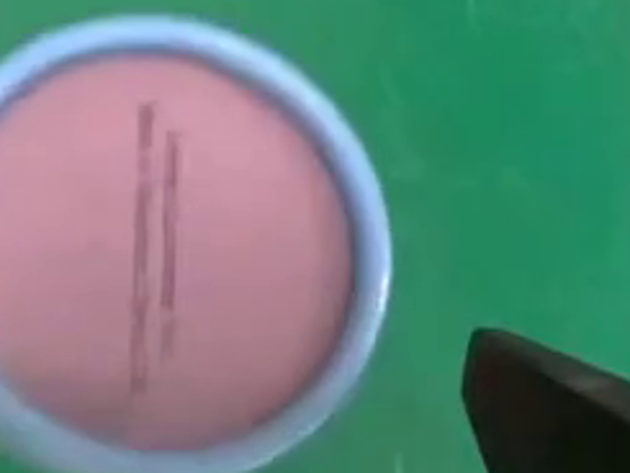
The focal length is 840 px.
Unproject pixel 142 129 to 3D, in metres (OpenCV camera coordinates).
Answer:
(-0.024, -0.015, 0.112)

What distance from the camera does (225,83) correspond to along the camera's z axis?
0.118m

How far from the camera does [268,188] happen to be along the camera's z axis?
0.117 m

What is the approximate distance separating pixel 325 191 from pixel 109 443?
0.149 feet

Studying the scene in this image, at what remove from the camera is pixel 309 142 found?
12.1 centimetres

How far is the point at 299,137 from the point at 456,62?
3.82 inches

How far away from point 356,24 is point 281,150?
91 millimetres

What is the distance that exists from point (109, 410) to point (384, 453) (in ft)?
0.272

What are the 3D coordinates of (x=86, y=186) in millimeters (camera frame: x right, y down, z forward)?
(-30, -7, 108)

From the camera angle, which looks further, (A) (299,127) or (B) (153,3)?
(B) (153,3)

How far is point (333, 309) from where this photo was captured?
0.116m

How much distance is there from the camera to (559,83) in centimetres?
21.4

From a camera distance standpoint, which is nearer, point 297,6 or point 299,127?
point 299,127

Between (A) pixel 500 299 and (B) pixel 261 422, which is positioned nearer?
(B) pixel 261 422

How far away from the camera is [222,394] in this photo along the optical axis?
0.356 feet

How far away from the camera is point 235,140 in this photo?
4.61 inches

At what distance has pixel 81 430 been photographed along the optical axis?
3.95 inches

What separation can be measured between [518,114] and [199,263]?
119mm

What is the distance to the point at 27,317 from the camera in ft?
0.338

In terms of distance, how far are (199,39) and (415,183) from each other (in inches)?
3.44

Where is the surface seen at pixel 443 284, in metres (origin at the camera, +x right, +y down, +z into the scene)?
(0.026, 0.010, 0.189)
